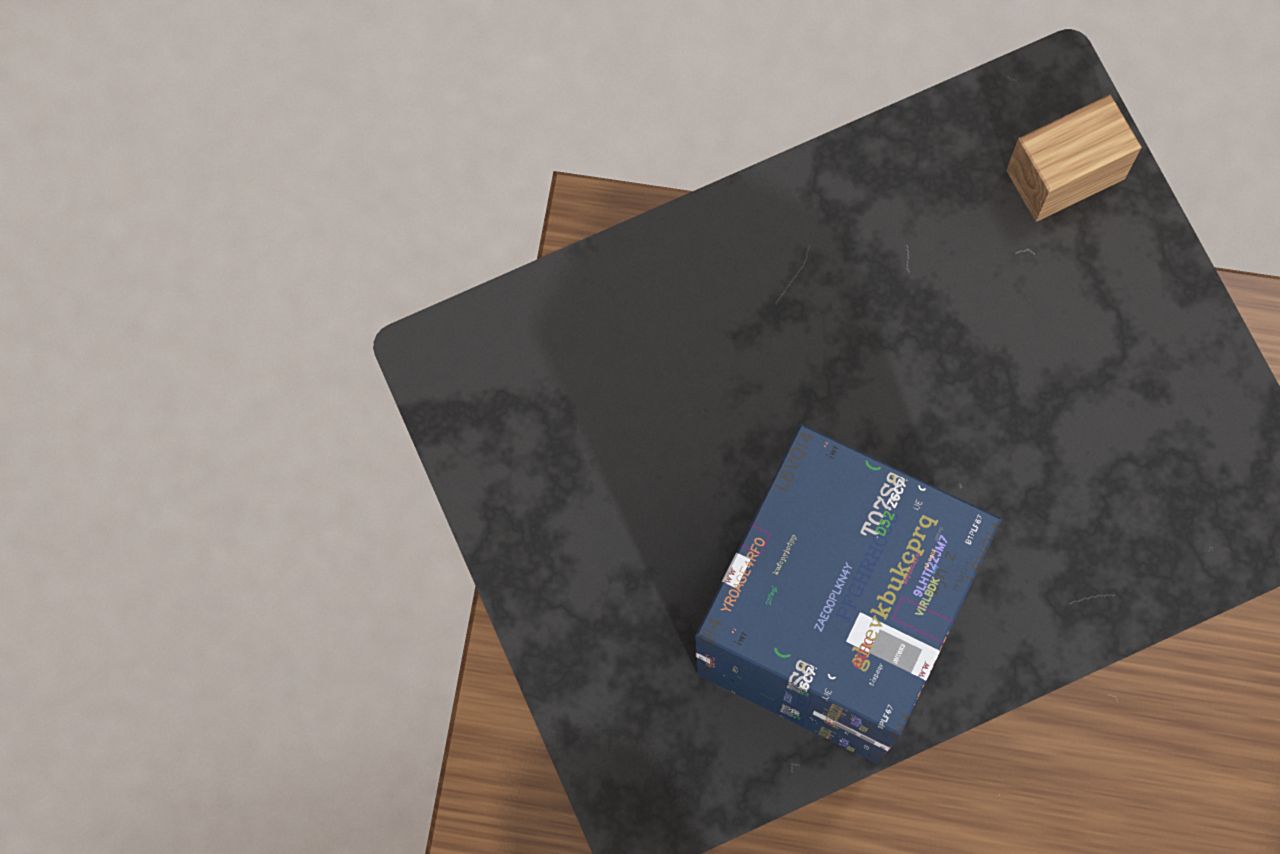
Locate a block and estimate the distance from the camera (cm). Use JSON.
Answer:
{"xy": [1073, 158], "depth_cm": 77.7}

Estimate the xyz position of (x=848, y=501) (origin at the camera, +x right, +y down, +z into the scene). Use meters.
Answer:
(0.067, 0.024, 0.682)

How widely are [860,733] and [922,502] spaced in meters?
0.083

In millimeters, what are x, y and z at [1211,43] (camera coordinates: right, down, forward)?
(434, -291, 1613)

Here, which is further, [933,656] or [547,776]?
[547,776]

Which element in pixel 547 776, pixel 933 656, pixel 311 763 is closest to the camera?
pixel 933 656

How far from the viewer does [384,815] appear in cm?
149.3

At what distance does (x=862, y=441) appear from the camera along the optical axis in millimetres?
789

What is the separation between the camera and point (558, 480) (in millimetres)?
789

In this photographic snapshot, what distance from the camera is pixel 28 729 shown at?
151.6cm

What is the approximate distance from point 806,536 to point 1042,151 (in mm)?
192

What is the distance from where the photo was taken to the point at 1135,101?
1604mm

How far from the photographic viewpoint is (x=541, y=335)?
2.636 feet

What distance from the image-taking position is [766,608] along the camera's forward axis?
67.5 cm

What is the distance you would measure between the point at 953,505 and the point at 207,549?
3.148ft

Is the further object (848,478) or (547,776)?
(547,776)

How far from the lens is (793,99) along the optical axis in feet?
5.294

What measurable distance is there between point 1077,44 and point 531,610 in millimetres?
304
